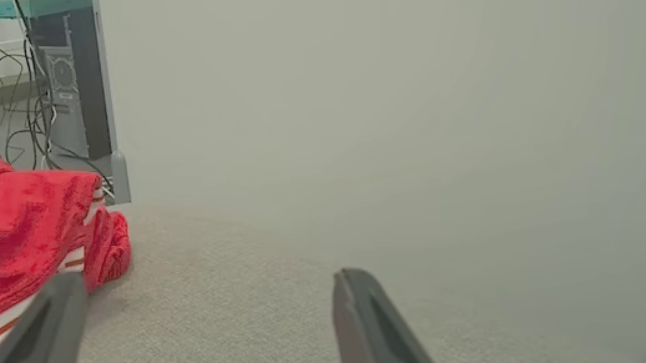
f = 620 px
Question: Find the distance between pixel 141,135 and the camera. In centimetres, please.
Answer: Estimated at 106.5 centimetres.

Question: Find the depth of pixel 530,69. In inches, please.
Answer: 24.7 inches.

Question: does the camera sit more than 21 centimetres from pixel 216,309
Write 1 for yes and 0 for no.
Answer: 1

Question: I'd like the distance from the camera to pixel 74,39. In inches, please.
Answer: Somewhere near 57.2 inches.

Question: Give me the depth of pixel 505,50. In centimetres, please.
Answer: 63.7 centimetres, roughly.

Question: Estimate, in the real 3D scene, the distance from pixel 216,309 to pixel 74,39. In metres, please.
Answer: Looks like 1.275 metres.

